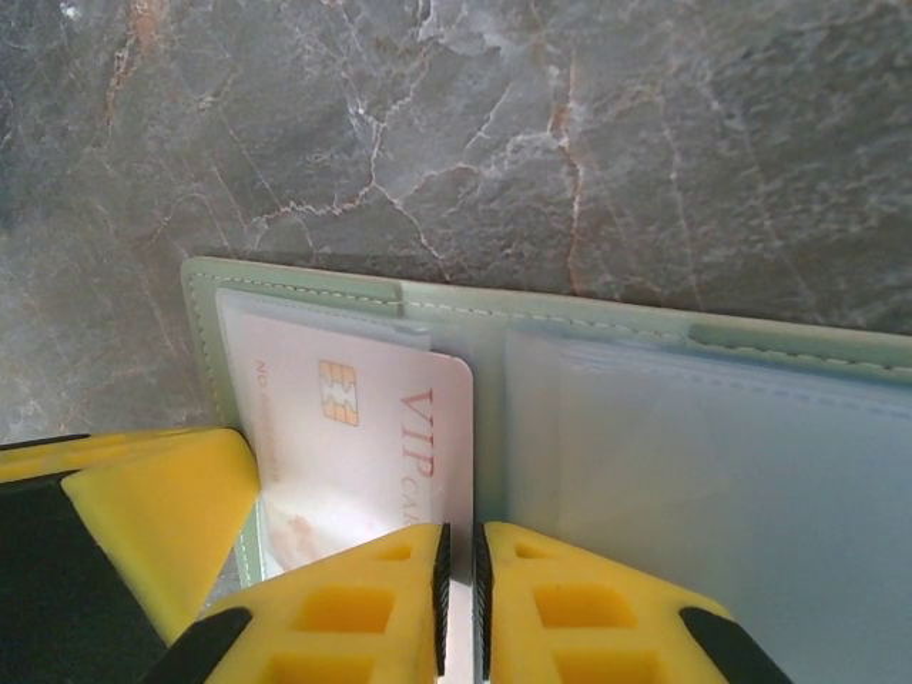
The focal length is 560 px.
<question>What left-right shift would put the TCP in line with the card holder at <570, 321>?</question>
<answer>1.5 centimeters right or so.</answer>
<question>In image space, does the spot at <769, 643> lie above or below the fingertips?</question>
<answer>In the photo, the spot at <769, 643> is below the fingertips.</answer>
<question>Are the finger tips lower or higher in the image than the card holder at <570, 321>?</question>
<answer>The finger tips are lower in the image.</answer>
